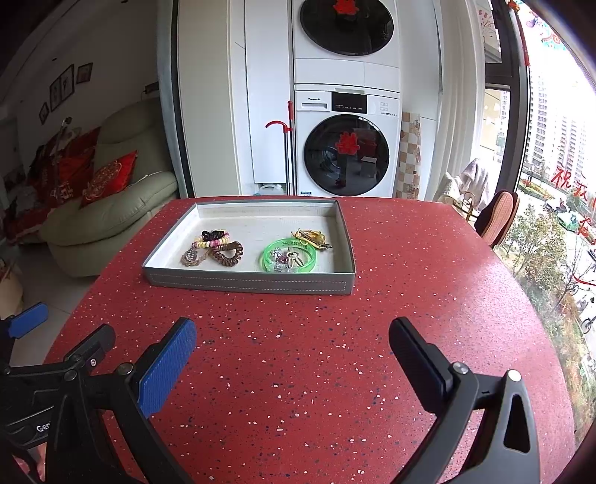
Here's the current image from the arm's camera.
Operator: Which is closer to where the photo was taken from, point <234, 179> or point <260, 381>?
Robot: point <260, 381>
Operator: What's the depth of point <380, 107> in this frame in inches? Just the number.
Robot: 39.0
Operator: Okay, point <161, 133> versus point <230, 269>: which one's closer to the camera?
Robot: point <230, 269>
Operator: How far off is point <234, 179> from point <380, 107> in inches? Just the number.
Robot: 34.7
Operator: So how far away from us is point <407, 130> in this picture in inches? Just the number.
Robot: 43.3
Operator: I want to know how far point <305, 156> is from the camera. (in inches) Just the number.
Robot: 47.9
Operator: What distance is there between point <305, 156> and point <260, 381> in inches? Just the number.
Robot: 48.5
